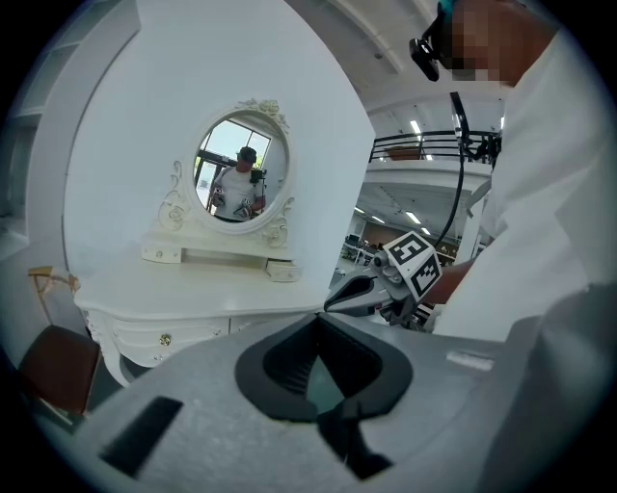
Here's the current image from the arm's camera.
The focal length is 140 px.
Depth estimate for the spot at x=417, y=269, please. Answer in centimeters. About 17.5cm from the camera.
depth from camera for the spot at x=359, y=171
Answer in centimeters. The camera is 113.8cm from the spot at x=359, y=171.
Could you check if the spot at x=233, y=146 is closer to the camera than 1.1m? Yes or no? yes
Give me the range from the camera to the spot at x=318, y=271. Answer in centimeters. About 120.0cm.
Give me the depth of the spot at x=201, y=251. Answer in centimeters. It's about 62.4cm away.
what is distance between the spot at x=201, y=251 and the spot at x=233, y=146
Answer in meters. ~0.552m
